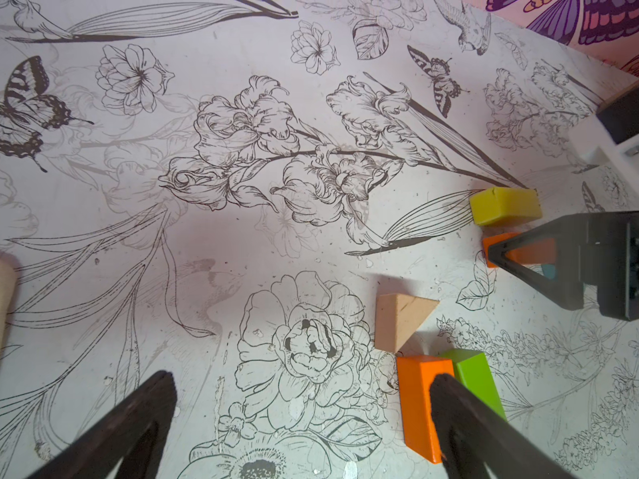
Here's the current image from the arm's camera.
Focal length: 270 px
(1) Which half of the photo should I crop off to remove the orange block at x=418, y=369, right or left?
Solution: Right
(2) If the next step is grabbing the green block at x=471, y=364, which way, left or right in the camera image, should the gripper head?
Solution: Right
